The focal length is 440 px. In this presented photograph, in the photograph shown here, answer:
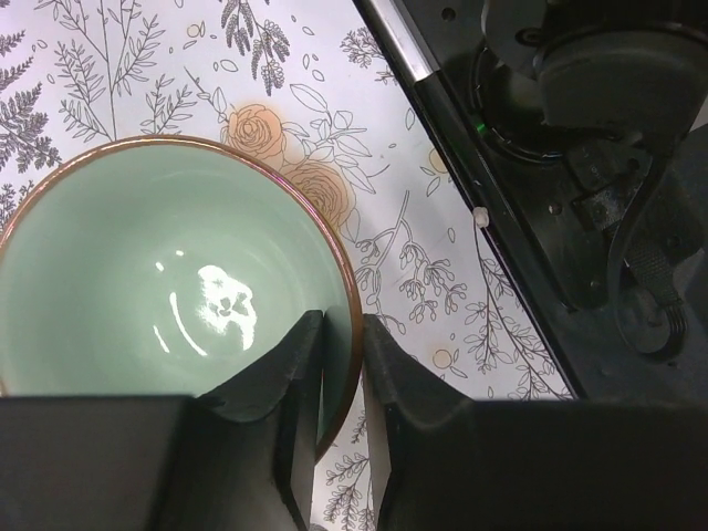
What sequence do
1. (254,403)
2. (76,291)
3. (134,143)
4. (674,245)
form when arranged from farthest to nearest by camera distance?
(674,245)
(76,291)
(134,143)
(254,403)

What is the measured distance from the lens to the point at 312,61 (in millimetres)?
202

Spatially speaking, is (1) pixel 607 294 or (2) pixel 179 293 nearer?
(2) pixel 179 293

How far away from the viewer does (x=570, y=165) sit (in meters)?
0.196

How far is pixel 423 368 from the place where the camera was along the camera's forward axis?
0.095 metres

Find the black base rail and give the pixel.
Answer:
(520,254)

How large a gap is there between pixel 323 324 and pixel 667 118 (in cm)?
10.5

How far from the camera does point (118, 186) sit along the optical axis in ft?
0.449

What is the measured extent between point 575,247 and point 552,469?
194 mm

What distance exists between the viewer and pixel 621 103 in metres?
0.102

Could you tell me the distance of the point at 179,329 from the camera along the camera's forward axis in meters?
0.168

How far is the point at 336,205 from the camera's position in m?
0.204

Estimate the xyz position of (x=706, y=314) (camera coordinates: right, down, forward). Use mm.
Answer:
(171, 21, 203)

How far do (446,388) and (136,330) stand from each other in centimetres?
12.7

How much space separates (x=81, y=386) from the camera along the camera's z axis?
0.487 feet

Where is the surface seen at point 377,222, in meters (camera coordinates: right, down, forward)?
(0.015, -0.022, 0.204)

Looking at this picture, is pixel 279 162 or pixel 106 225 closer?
pixel 106 225

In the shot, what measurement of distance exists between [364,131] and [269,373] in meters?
0.144

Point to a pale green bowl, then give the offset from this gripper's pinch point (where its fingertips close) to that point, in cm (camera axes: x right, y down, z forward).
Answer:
(144, 289), offset (-7.4, -1.1, 1.4)
